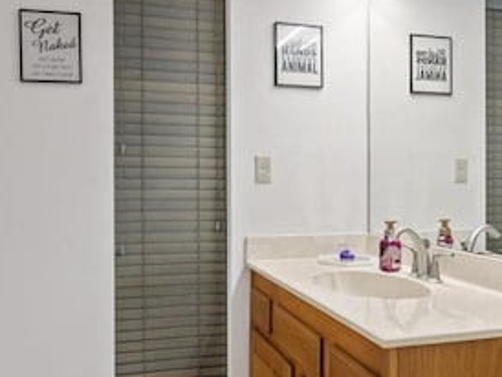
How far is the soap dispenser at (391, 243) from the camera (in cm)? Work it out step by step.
Endpoints: (390, 219), (390, 272)
Real size: about 19.5 cm
Size in pixels = 272 - 219 = 53 px
Focal length: about 540 px
Distance from the camera = focal length * real size / size in pixels = 540 * 19.5 / 53 = 198.7 cm
